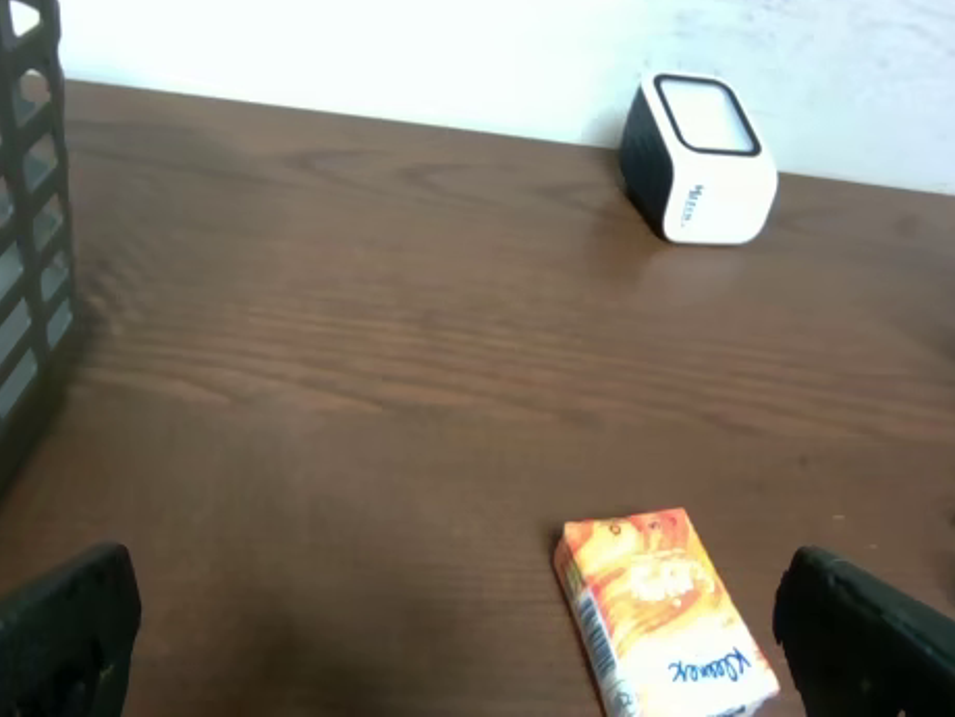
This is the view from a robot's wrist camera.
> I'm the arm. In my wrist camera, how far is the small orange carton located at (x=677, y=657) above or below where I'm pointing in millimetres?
124 mm down in the wrist view.
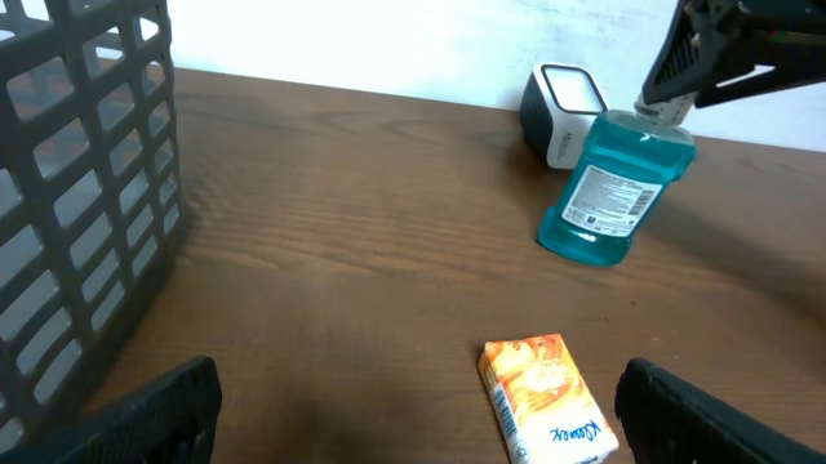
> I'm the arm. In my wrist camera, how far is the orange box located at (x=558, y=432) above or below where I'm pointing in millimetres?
129 mm down in the wrist view.
